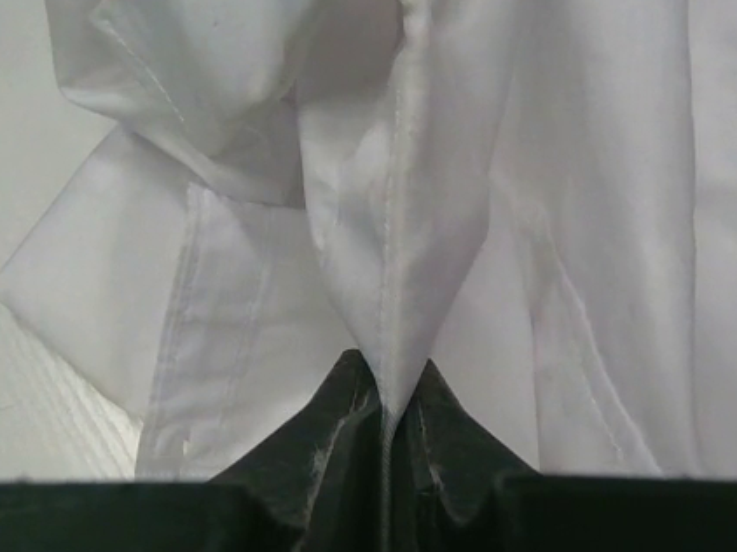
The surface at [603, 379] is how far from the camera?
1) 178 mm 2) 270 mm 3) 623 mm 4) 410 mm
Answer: 1)
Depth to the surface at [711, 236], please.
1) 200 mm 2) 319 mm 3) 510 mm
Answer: 1)
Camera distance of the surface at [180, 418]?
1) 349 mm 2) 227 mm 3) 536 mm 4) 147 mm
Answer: 2)
